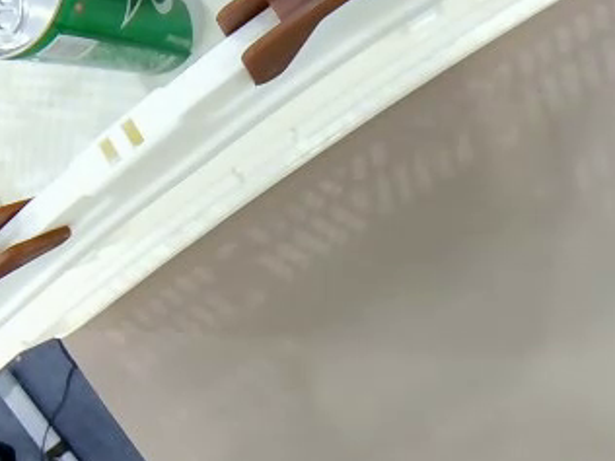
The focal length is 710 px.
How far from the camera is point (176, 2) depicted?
328mm

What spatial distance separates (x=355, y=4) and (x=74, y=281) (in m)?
0.16

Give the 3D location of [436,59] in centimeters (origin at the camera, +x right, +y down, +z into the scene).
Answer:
(5.8, -8.0, 31.6)

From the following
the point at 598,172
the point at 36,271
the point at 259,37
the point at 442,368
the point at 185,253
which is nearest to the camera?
the point at 259,37

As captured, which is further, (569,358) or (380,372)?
(380,372)

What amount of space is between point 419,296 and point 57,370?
1291 millimetres

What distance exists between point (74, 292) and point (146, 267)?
0.08m

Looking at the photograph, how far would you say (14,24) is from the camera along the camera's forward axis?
24.0cm

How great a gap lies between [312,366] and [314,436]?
4.0cm

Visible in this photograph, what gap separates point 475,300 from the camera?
1.118ft

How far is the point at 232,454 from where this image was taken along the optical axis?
384mm

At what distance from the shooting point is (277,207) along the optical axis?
14.15 inches

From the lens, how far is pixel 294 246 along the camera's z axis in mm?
360

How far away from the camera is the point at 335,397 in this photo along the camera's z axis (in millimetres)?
365

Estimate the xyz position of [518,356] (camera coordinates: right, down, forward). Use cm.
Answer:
(10.6, 6.2, 33.8)

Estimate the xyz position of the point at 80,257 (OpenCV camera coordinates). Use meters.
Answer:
(-0.072, 0.007, 0.217)

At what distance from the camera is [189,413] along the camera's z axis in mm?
388

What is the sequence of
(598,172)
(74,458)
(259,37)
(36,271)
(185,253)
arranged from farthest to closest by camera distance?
(74,458)
(185,253)
(598,172)
(36,271)
(259,37)

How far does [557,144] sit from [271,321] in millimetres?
171

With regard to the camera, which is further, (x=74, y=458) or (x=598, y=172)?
(x=74, y=458)

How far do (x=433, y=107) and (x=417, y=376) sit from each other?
0.444 ft

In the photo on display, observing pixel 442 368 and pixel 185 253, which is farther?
pixel 185 253

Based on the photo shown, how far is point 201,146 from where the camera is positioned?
186mm
